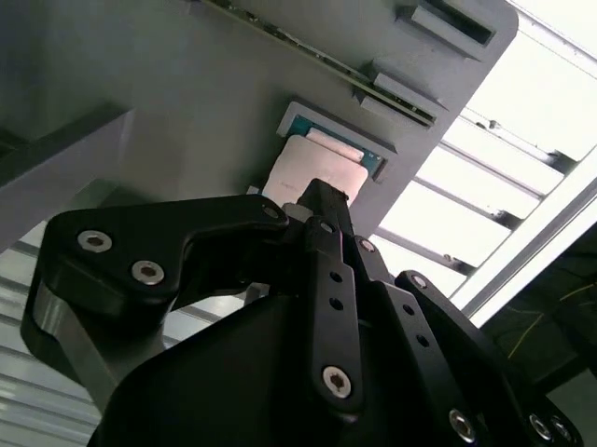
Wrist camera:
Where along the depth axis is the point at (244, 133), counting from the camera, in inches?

The z-distance from the camera to the point at (244, 133) is 7.3 inches.

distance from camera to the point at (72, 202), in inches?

The point at (72, 202) appears at a camera distance of 8.4 inches.

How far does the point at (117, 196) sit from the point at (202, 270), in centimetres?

The 3D distance between the point at (202, 270) and the point at (117, 196) comes to 13.4 centimetres.

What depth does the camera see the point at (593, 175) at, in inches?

From the viewpoint of this photo, the point at (593, 175) is 7.7 inches away.

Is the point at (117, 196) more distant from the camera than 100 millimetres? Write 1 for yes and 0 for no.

1

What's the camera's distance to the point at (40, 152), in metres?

Along the camera's viewing axis, the point at (40, 152) is 0.130 metres out.

